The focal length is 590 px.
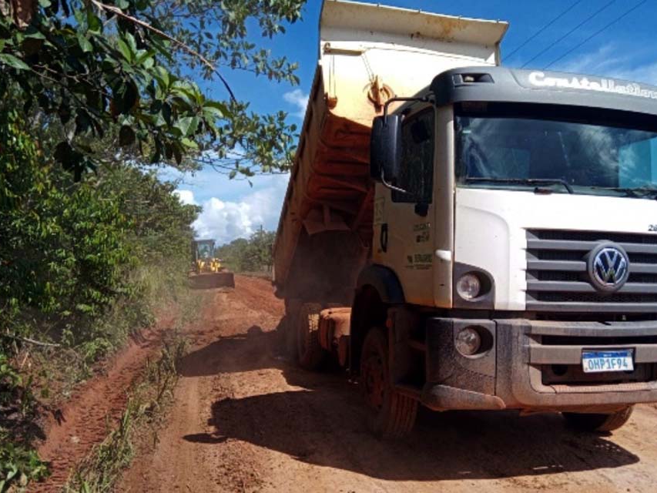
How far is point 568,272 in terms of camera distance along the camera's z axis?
13.2ft

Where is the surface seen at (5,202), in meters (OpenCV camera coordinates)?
(-2.33, -0.31, 4.31)

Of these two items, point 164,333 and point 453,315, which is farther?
point 164,333

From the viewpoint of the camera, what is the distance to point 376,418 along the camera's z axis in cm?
506

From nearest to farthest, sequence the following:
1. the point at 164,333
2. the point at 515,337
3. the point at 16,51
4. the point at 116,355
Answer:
the point at 16,51 < the point at 515,337 < the point at 116,355 < the point at 164,333

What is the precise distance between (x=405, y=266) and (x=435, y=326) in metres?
0.74

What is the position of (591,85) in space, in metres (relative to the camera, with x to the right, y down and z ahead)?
(1.91, -1.18, 4.32)

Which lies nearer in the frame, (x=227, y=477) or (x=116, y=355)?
(x=227, y=477)

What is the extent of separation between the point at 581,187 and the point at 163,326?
1106cm

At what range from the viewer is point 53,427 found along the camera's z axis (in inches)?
226

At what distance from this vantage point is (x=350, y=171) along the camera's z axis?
21.2ft

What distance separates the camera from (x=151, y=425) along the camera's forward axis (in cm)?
555

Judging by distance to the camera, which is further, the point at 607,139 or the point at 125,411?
the point at 125,411

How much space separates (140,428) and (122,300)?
18.2 feet

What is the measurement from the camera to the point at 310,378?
7479 millimetres

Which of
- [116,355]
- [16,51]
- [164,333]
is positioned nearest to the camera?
[16,51]

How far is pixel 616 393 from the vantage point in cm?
403

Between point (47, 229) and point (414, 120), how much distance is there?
324 centimetres

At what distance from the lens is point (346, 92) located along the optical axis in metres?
5.65

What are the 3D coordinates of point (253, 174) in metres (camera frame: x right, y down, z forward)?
(-1.09, -1.04, 8.59)

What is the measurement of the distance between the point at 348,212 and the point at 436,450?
3303 millimetres

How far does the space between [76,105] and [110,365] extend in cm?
562

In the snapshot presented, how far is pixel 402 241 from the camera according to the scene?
4.77 m
